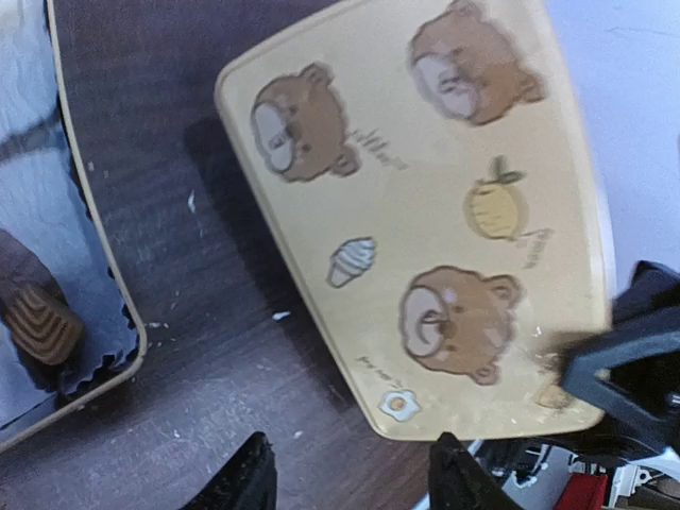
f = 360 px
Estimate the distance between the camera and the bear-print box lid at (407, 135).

Maybe 4.1 inches.

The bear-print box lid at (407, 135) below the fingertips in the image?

No.

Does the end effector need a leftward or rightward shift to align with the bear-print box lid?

From what I can see, right.

